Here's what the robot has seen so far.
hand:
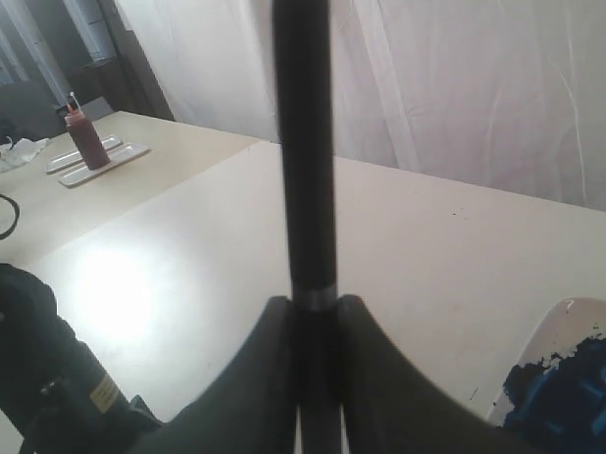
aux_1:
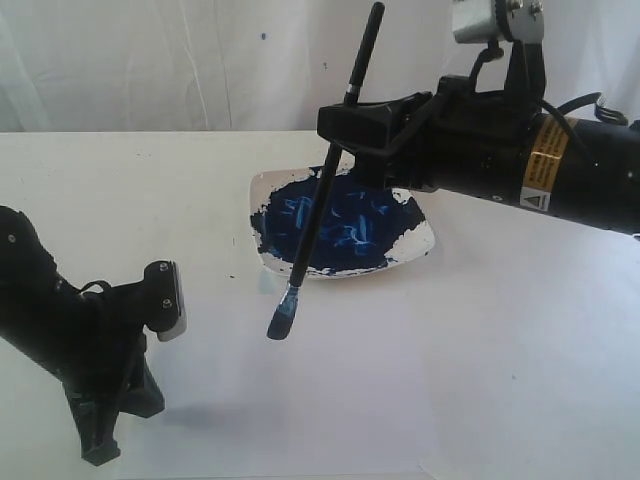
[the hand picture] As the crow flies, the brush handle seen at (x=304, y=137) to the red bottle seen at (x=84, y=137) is 162.3 cm.
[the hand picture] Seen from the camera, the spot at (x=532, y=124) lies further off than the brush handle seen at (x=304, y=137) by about 62.7 cm.
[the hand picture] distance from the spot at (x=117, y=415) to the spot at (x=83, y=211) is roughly 99.7 cm
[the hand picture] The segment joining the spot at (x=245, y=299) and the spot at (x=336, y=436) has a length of 56.1 cm.
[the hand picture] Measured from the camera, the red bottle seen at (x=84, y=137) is 152.9 cm away.
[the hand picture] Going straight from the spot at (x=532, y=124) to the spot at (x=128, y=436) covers 66.1 cm.
